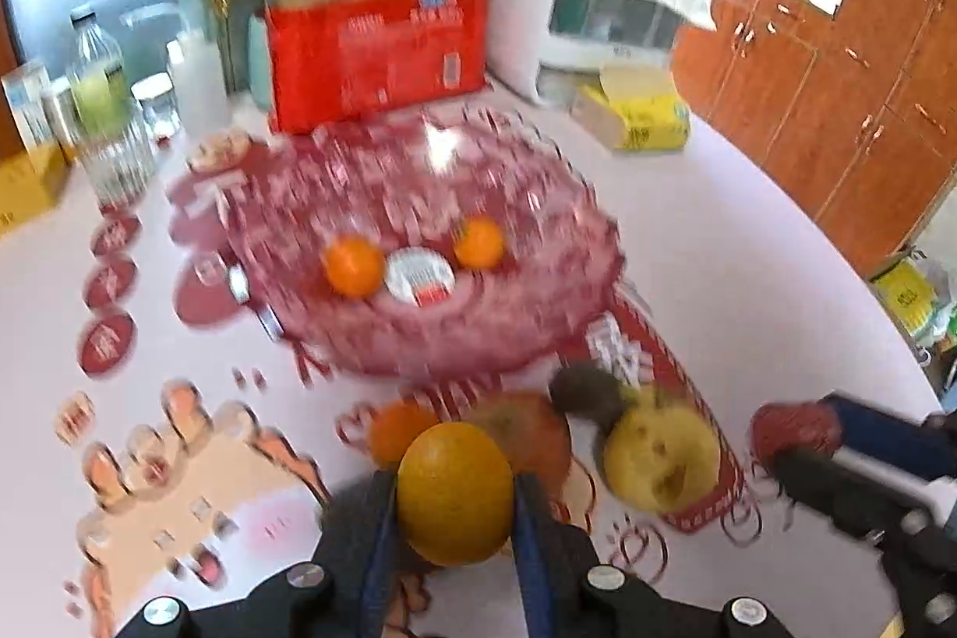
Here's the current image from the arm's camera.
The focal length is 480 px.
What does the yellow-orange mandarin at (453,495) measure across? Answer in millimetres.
It's about 28 millimetres across.

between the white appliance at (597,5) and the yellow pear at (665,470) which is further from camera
It would be the white appliance.

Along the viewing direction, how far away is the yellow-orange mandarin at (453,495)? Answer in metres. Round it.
0.11 metres.

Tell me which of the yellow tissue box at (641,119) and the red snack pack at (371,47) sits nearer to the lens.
It looks like the red snack pack is nearer.

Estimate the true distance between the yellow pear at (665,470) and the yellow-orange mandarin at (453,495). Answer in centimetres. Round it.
I'd say 18 centimetres.

